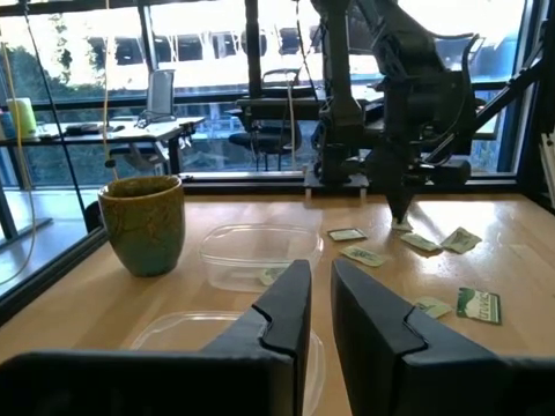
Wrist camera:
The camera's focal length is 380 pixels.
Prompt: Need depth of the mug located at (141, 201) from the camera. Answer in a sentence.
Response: I'd say 427 millimetres.

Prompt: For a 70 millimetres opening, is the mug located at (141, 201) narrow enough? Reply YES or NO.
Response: NO

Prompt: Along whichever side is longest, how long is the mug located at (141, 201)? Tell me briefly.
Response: around 131 millimetres

